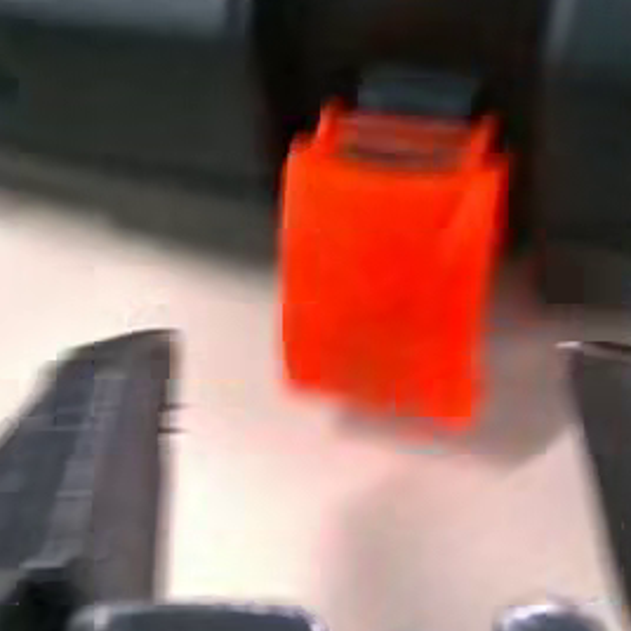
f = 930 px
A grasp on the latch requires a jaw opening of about 2.8 cm.
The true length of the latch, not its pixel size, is 4.4 cm.
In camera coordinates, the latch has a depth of 11.2 cm.
